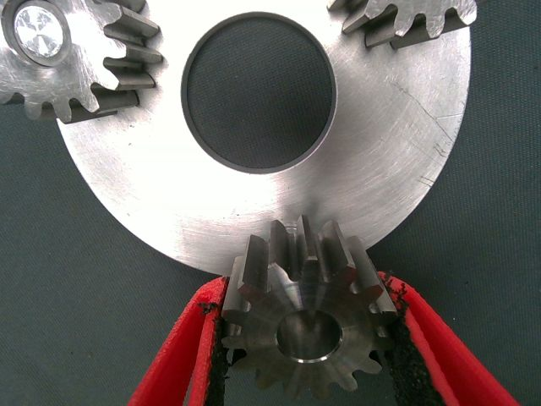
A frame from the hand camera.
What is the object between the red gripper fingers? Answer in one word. gear
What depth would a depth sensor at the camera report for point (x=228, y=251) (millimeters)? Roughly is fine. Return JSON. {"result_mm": 125}
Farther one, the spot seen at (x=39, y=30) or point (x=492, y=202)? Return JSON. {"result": "point (x=492, y=202)"}
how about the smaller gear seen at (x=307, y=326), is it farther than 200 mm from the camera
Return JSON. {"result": false}
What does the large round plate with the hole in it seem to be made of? shiny metal
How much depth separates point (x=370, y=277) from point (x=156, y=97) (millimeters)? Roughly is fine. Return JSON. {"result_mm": 29}
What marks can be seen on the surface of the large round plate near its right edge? thin scratches
